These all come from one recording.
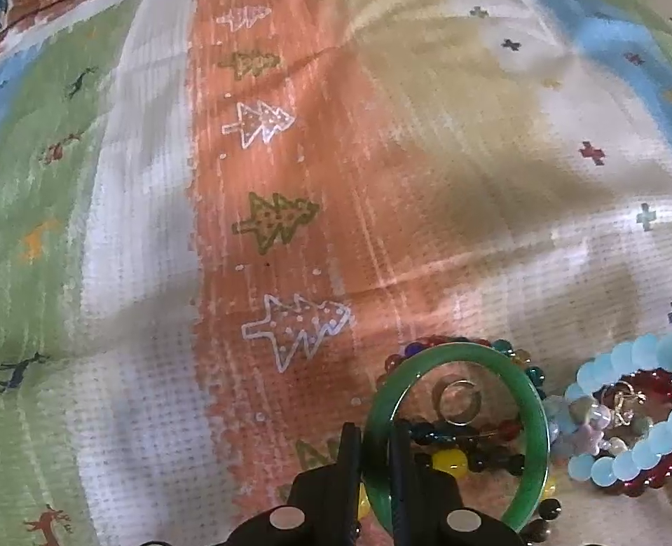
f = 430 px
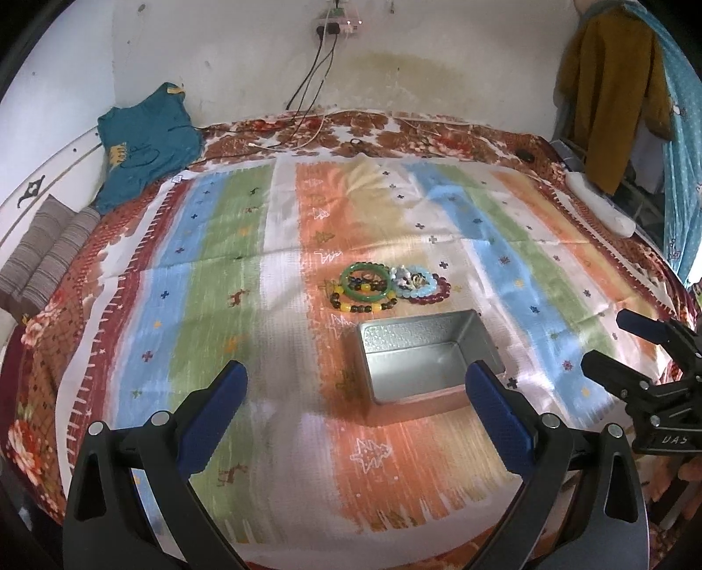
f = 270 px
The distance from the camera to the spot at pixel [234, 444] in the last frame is 22.0 cm.
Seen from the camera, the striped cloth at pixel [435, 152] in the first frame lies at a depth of 22.1 cm.
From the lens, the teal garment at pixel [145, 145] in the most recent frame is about 59.5 cm away.
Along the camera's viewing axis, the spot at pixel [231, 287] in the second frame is 36.5 cm out.
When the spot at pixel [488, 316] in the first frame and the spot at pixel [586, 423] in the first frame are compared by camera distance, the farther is the spot at pixel [488, 316] in the first frame.
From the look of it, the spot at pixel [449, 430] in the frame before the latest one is 15.8 cm from the camera.
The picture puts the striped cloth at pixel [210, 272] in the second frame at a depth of 38.1 cm.
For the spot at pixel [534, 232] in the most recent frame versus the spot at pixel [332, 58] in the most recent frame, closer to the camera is the spot at pixel [534, 232] in the most recent frame.
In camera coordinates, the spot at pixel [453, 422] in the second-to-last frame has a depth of 16.1 cm.
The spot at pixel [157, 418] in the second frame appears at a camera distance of 6.2 cm.
